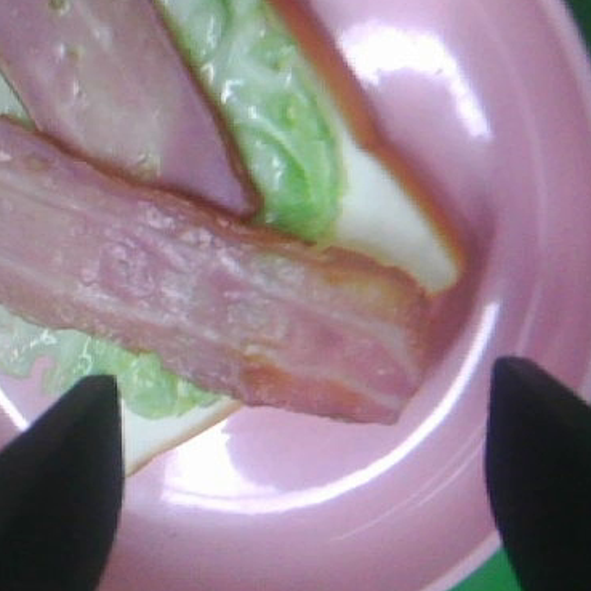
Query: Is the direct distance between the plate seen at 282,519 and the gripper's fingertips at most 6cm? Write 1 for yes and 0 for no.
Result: 0
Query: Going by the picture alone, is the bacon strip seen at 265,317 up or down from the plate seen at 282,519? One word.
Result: up
